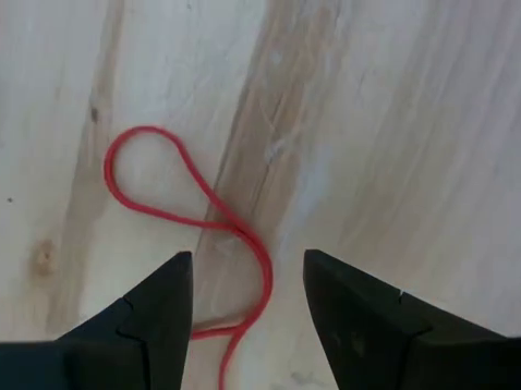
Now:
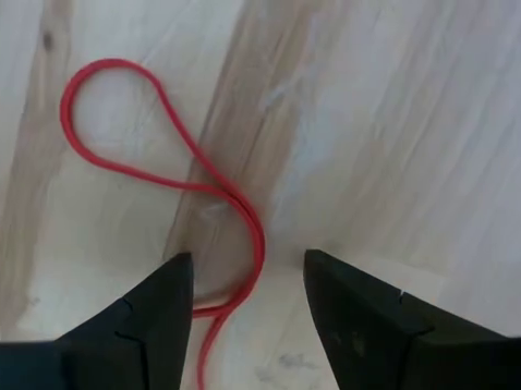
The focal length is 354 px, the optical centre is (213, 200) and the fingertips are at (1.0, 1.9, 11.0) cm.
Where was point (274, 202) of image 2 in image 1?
[280, 237]
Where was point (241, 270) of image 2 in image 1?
[253, 294]
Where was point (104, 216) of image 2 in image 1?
[138, 248]
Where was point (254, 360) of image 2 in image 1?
[269, 376]
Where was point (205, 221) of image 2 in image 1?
[221, 253]
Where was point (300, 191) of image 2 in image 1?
[300, 227]
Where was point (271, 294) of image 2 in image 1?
[282, 316]
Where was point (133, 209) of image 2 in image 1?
[161, 244]
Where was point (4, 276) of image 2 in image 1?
[61, 296]
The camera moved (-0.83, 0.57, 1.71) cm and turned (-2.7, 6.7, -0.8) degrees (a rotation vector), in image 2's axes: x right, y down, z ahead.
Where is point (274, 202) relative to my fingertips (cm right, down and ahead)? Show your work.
In image 1: (280, 237)
Lens distortion: small
Corrected for the turn = (280, 237) rotated by (2.7, -6.7, 0.8) degrees = (237, 220)
Disparity in x = 237 - 274 = -37 px
Pixels from centre = 237 - 213 = 24 px
Depth = (focal length · move right - pixels from centre · move ahead) / disparity = (354 · (-0.83) - 24 · 1.71) / (-37) = (-293.82 - 41.04) / (-37) = -334.86 / (-37) = 9.1 cm
Right of the camera = (x - centre x) · depth / focal length = (274 - 213) · 9.1 / 354 = 1.6 cm
Down from the camera = (y - centre y) · depth / focal length = (202 - 200) · 9.1 / 354 = 0.1 cm
From the fingertips = (right, down, depth) - fingertips = (1.6, 0.1, 9.1) - (1.0, 1.9, 11.0) = (0.6, -1.8, -1.9) cm
Between the fingers? no
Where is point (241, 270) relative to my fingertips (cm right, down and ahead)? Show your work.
In image 1: (253, 294)
Lens distortion: small
Corrected for the turn = (253, 294) rotated by (2.7, -6.7, 0.8) degrees = (210, 276)
Disparity in x = 210 - 241 = -31 px
Pixels from centre = 210 - 213 = -3 px
Depth = (focal length · move right - pixels from centre · move ahead) / disparity = (354 · (-0.83) - (-3) · 1.71) / (-31) = (-293.82 - (-5.13)) / (-31) = -288.69 / (-31) = 9.3 cm
Right of the camera = (x - centre x) · depth / focal length = (241 - 213) · 9.3 / 354 = 0.7 cm
Down from the camera = (y - centre y) · depth / focal length = (270 - 200) · 9.3 / 354 = 1.8 cm
From the fingertips = (right, down, depth) - fingertips = (0.7, 1.8, 9.3) - (1.0, 1.9, 11.0) = (-0.3, -0.1, -1.7) cm
Between the fingers? yes
